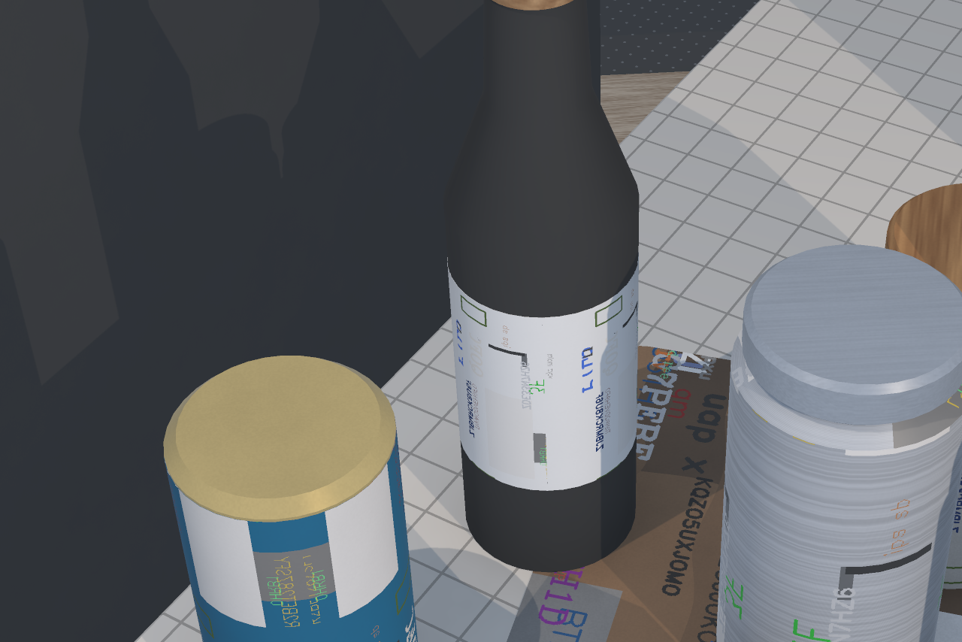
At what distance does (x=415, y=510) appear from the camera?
697mm

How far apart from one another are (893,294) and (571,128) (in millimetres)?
103

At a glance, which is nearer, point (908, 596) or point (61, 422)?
point (908, 596)

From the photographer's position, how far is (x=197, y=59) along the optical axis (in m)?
0.96

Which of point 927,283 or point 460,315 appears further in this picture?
point 460,315

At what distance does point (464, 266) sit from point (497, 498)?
95 mm

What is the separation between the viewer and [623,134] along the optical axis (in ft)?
7.21

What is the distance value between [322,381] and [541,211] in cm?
8.1

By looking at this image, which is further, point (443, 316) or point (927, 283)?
point (443, 316)

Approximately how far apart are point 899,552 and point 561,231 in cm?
13.4

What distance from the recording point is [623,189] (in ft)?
1.93

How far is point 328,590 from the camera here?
1.828 ft

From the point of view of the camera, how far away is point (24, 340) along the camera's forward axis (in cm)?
92.4

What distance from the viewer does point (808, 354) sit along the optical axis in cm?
53.1

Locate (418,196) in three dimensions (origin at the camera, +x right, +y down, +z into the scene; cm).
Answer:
(-3.8, -7.6, 119.8)

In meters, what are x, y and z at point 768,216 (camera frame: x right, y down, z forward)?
(0.119, -0.043, 0.814)

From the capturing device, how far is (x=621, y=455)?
65.2cm

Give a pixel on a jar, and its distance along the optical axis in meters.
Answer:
(842, 450), 0.532 meters
